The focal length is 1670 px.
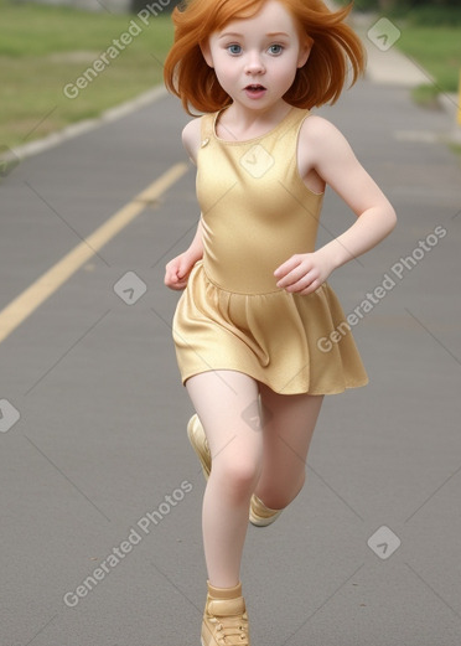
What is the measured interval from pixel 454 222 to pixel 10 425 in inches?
324

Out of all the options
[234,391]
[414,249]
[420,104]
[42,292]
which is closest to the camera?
[234,391]

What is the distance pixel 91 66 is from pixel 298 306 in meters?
33.9

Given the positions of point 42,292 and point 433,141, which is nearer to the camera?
point 42,292

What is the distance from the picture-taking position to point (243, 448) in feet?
13.7

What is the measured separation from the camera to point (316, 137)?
4282 millimetres

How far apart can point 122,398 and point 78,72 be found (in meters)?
29.0

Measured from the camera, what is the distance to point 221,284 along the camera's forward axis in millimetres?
4391

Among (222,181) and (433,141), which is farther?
(433,141)

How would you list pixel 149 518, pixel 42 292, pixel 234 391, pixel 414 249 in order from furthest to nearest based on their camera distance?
pixel 414 249 > pixel 42 292 > pixel 149 518 > pixel 234 391

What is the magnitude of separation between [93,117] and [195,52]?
2012cm

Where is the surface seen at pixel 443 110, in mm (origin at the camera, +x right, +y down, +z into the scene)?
(4037, -4025, 31674)

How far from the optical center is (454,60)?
1907 inches

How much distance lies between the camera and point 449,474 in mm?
6389

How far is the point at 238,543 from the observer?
14.1 feet

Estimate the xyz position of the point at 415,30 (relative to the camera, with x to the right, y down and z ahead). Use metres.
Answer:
(7.82, -12.34, 70.35)

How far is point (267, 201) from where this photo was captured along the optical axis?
4.29 metres

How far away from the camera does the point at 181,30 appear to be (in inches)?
174

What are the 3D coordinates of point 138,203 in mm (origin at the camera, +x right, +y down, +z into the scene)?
(-808, -1041, 14661)

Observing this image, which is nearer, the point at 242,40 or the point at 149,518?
the point at 242,40

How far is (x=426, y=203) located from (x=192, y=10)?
1151 centimetres

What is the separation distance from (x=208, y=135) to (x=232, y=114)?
0.09m

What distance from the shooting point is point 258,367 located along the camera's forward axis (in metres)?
4.31
